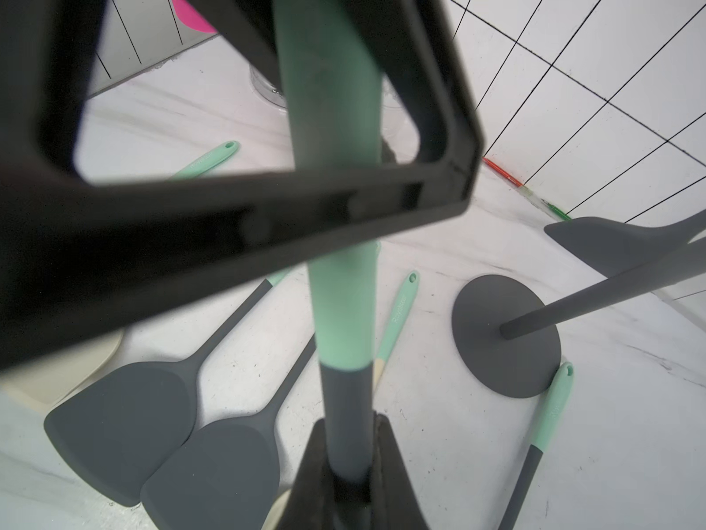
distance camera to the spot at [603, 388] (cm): 36
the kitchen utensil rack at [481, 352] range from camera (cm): 35
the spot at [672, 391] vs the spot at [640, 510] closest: spot at [640, 510]
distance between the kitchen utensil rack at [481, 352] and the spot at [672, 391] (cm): 26
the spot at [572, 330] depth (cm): 38
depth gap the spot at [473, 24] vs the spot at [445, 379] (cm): 7
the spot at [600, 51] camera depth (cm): 34
